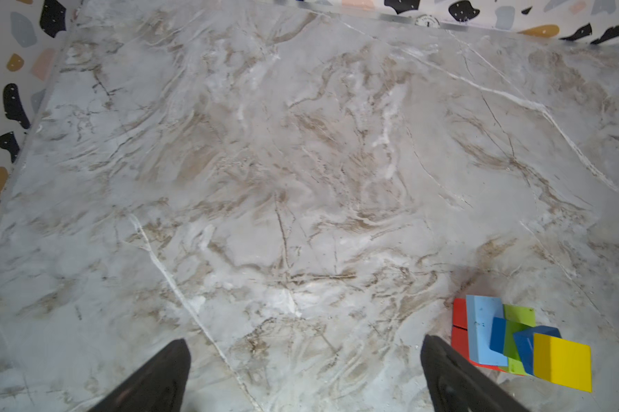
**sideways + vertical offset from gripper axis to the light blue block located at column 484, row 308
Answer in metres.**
It's 0.182 metres right and 0.095 metres down in the gripper's frame.

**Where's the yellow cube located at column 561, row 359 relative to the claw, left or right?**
Confirmed: right.

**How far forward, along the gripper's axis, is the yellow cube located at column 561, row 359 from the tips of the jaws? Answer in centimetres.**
Roughly 5.0 centimetres ahead of the tips.

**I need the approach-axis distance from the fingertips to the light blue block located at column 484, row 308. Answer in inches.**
Approximately 4.4 inches.

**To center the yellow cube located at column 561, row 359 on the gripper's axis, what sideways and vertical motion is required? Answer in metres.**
To center the yellow cube located at column 561, row 359 on the tool axis, the gripper moves 0.191 metres right and 0.077 metres down.

